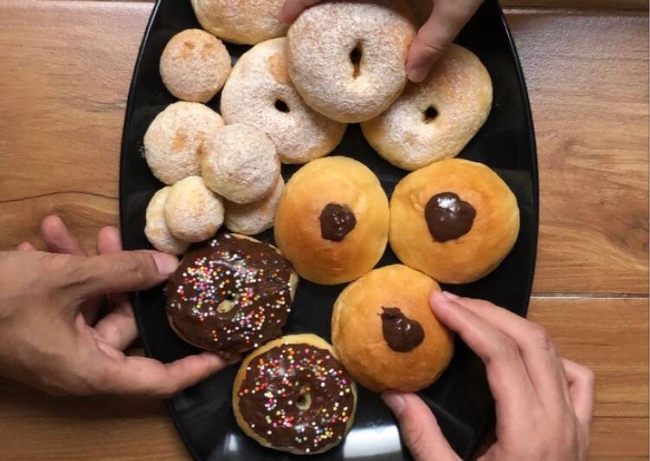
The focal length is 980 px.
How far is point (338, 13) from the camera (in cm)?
52.8
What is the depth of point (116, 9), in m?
0.588
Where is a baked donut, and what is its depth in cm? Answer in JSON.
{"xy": [453, 220], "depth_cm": 55.2}
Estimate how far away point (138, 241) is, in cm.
57.5
